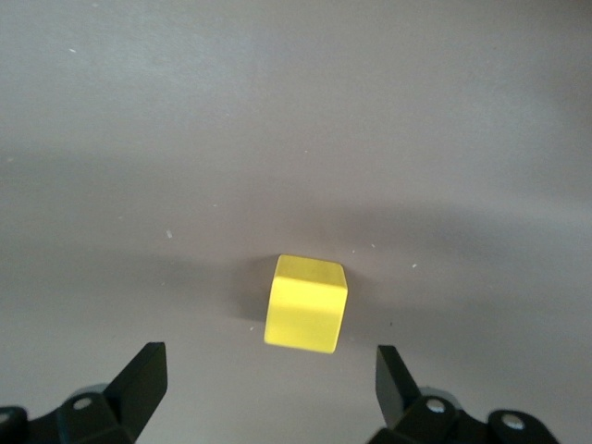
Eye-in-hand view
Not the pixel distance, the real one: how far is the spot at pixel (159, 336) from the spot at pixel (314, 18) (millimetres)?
273 mm

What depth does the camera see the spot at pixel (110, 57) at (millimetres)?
247 mm

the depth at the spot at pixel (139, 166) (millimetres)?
265 mm

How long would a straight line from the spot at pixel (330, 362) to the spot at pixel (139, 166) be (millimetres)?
220 mm

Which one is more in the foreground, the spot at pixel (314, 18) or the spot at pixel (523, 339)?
The spot at pixel (314, 18)

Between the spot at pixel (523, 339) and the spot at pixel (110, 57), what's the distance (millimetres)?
383 mm

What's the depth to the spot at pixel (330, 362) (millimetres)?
303 mm

